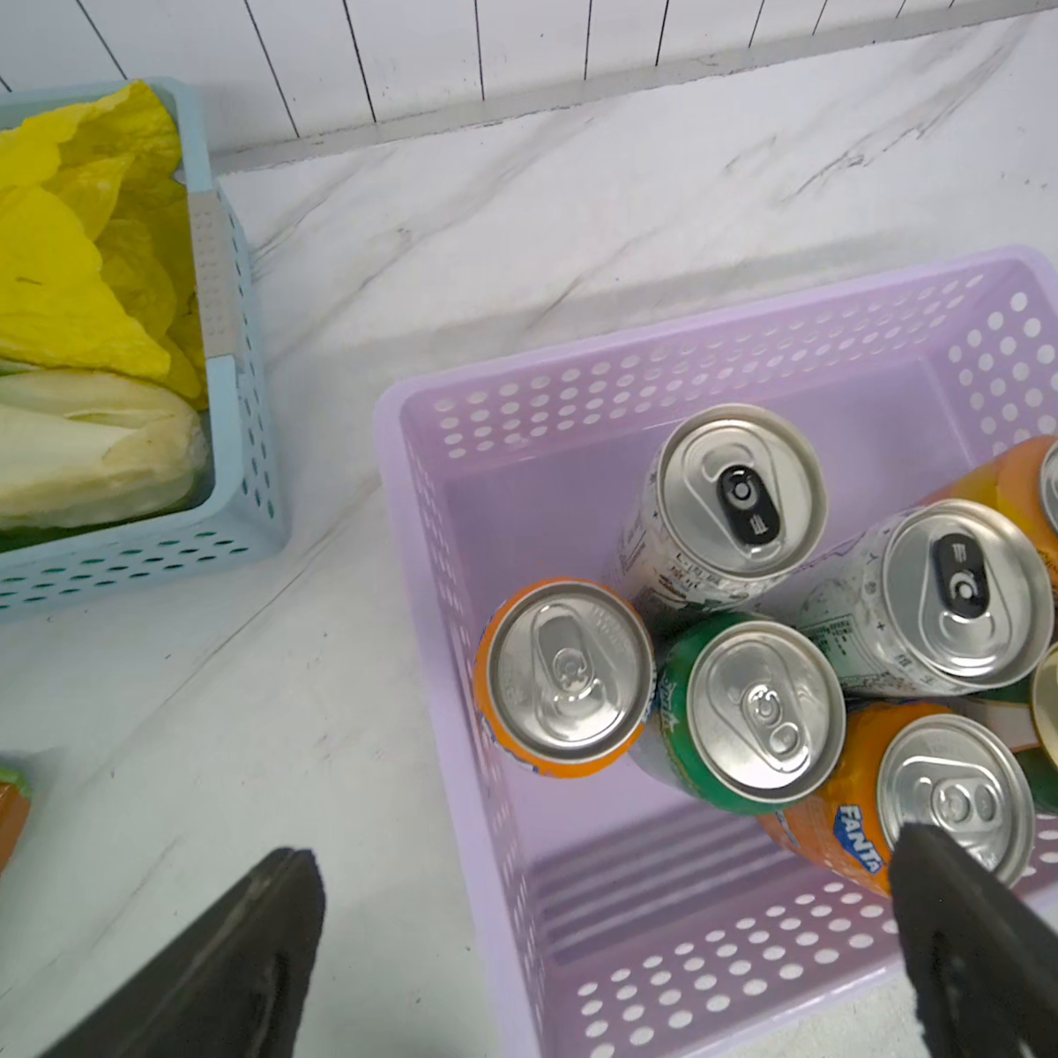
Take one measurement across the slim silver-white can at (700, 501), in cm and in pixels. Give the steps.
Physical span ≈ 5.1 cm
Opposite edges: (658, 454), (774, 584)
Apparent span = √((774 − 658)² + (584 − 454)²) = 174 px
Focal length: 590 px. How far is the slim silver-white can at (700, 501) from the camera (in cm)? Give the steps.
Distance = focal length × physical span / apparent span = 590 × 5.1 / 174 = 17.3 cm
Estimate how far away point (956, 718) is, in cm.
19.5
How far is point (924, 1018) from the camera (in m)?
0.083
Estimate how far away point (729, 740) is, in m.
0.190
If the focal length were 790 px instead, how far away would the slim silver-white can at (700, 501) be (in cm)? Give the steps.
Distance = focal length × physical span / apparent span = 790 × 5.1 / 174 = 23.2 cm
